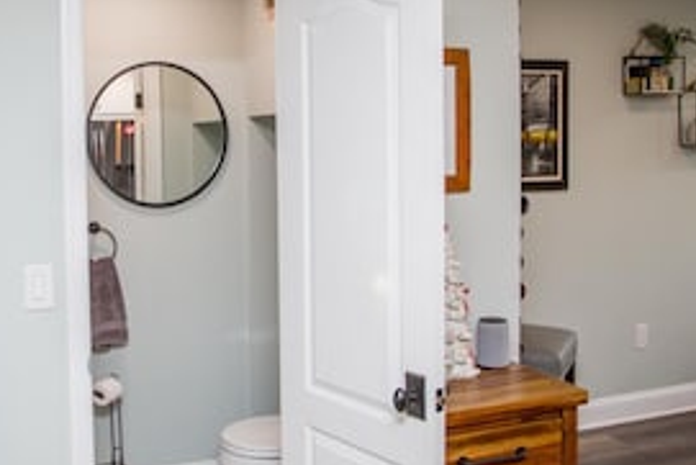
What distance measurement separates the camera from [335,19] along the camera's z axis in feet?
7.64

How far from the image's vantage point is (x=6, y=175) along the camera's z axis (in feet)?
7.62

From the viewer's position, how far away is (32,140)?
2.35 m

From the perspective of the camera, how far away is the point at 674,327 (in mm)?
5287

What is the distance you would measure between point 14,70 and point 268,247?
6.00 feet

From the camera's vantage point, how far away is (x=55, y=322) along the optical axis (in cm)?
243

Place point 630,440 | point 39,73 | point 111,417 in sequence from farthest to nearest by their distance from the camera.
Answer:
point 630,440 → point 111,417 → point 39,73

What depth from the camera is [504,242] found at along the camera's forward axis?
3128 mm

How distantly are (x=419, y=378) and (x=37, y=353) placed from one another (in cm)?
111

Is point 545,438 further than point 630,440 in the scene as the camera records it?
No

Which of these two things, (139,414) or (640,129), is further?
(640,129)

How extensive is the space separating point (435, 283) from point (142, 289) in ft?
6.33

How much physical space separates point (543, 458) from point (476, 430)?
27 centimetres

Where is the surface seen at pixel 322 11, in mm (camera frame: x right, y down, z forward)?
(-77, -627, 2364)

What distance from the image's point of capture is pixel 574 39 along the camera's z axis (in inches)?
186

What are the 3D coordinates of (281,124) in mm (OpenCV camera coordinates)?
(-210, -332, 2566)

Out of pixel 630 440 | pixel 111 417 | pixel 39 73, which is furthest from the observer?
pixel 630 440

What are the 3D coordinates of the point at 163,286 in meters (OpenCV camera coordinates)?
(-0.84, 0.24, 3.75)

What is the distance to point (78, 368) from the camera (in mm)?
2459

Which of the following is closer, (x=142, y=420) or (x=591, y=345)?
(x=142, y=420)

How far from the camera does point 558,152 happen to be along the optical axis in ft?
15.5

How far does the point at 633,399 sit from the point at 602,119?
161 centimetres

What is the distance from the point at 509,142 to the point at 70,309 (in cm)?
163
